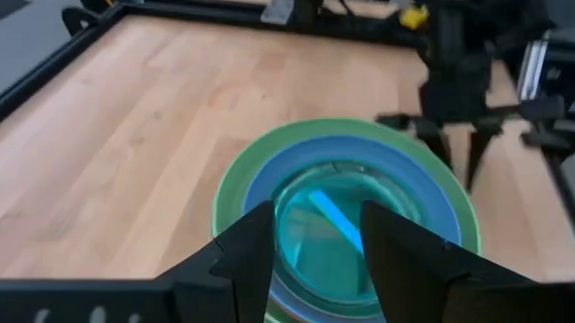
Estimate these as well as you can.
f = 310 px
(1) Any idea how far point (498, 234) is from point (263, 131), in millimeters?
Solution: Estimated: 295 millimeters.
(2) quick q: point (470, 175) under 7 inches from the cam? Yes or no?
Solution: no
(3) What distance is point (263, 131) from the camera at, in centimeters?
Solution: Roughly 42.3 centimeters from the viewpoint.
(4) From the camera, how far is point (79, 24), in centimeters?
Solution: About 58.8 centimeters from the camera.
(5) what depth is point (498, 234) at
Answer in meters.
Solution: Estimated at 0.322 meters.
